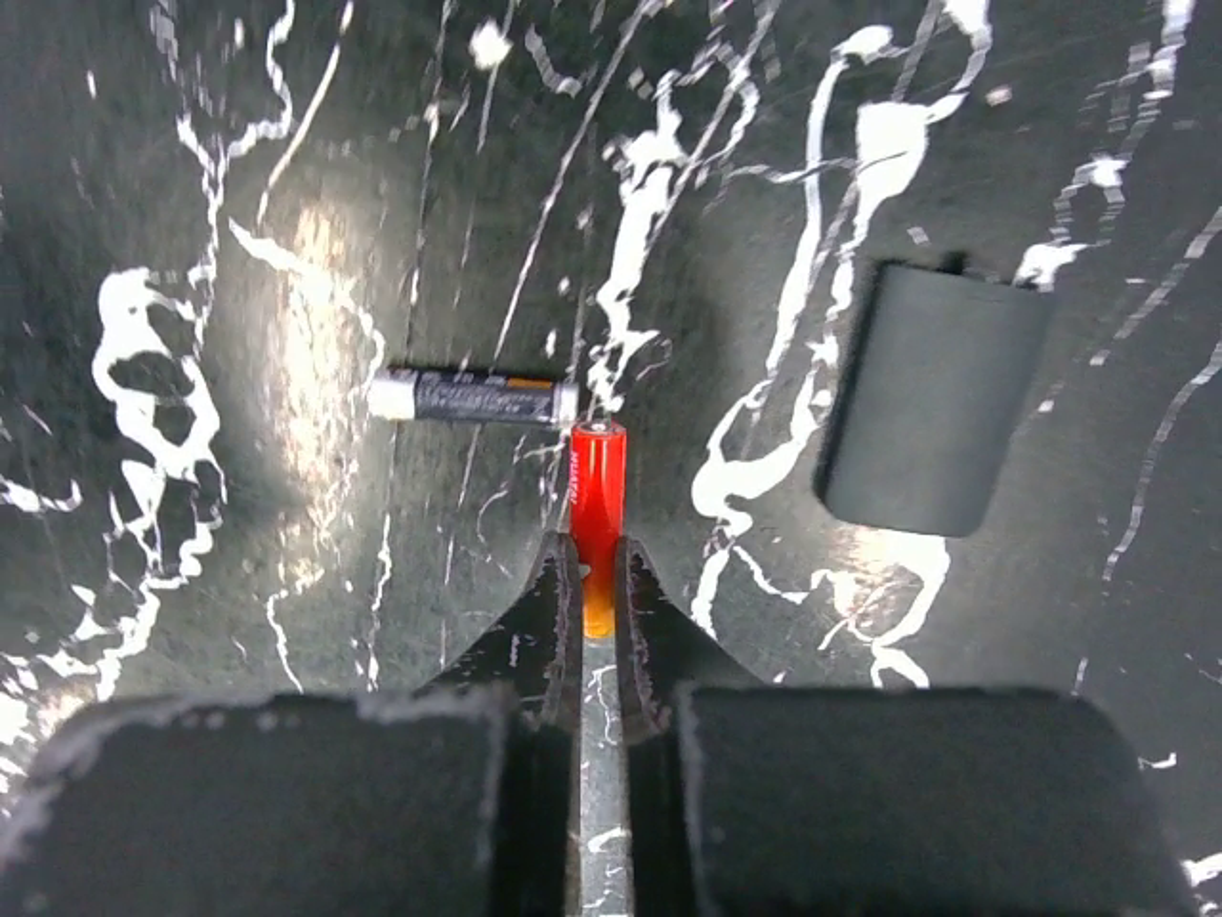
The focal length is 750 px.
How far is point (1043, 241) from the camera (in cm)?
15.4
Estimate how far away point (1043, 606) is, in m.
0.183
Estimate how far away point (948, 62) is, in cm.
14.3
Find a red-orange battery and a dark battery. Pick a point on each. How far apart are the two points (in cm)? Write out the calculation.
Red-orange battery: pixel (600, 440), depth ≈ 13.6 cm
Dark battery: pixel (401, 392), depth ≈ 15.4 cm
Gap across the image ≈ 4.3 cm
Depth gap = 15.4 - 13.6 = 1.8 cm
Distance = √(gap across the image² + depth gap²) = √(4.3² + 1.8²) = 4.7 cm
